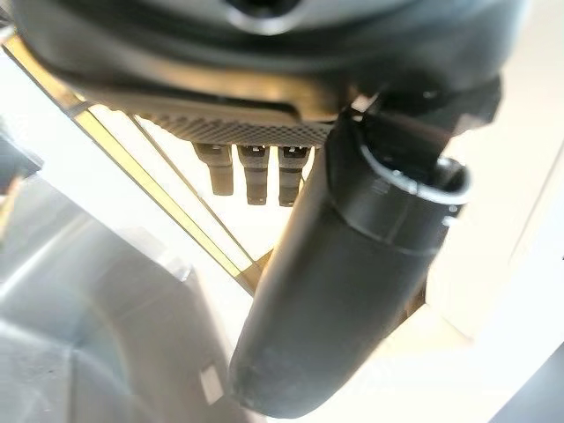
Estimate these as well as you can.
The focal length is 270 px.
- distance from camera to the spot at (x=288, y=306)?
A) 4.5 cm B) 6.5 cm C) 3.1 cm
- B
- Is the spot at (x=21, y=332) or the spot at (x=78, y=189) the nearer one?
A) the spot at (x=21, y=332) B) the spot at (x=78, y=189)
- B
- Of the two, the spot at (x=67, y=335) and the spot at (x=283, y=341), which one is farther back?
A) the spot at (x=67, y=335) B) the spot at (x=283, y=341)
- A
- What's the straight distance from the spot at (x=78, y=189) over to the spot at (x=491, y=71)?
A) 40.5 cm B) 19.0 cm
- A
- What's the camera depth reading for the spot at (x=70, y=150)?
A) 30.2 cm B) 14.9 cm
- A
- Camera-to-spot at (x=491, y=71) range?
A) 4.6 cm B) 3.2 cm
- A
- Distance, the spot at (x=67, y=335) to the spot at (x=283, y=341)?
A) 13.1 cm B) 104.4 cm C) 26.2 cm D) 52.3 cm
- D
